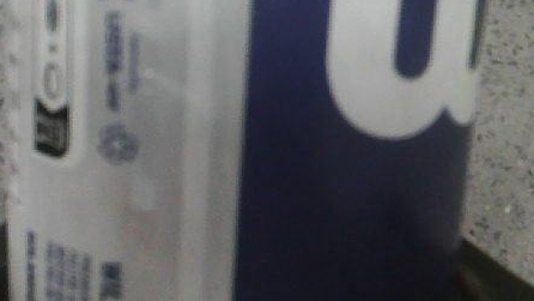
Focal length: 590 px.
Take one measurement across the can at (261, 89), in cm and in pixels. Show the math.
Real size ≈ 6.0 cm
Edge pixels: (12, 89), (475, 89)
Size in the image = 475 − 12 = 463 px
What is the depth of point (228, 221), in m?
0.07
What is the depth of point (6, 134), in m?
0.16
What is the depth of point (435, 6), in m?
0.07
